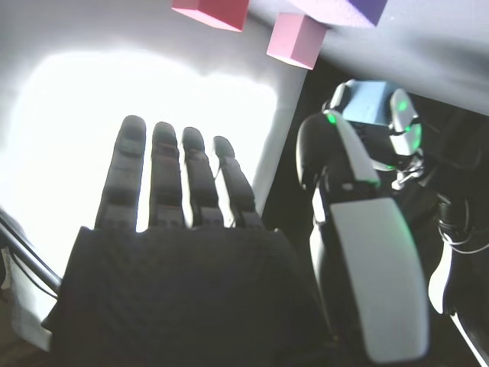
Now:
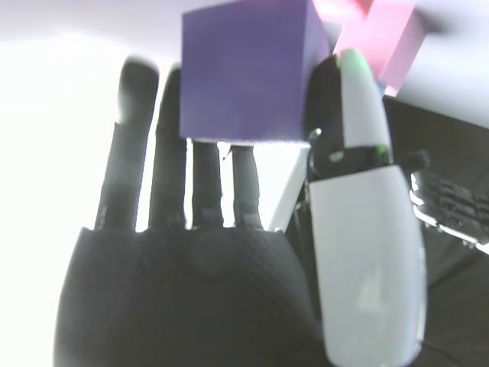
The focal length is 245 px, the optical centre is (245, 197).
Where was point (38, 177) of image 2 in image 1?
[88, 127]
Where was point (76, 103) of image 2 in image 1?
[110, 82]
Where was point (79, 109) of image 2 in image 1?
[112, 85]
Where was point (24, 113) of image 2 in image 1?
[81, 87]
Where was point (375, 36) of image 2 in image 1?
[287, 32]
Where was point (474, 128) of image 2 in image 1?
[426, 101]
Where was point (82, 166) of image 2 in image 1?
[114, 122]
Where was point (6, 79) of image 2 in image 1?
[73, 67]
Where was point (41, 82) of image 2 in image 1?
[91, 69]
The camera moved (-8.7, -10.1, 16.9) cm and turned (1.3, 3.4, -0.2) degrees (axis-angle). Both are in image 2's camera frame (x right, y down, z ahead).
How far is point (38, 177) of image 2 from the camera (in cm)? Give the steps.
Same point in image 1: (88, 127)
Lens distortion: too large to triangulate
Depth ≈ 27.1 cm
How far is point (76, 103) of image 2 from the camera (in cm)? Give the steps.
Same point in image 1: (110, 82)
Lens distortion: too large to triangulate
Depth ≈ 26.4 cm
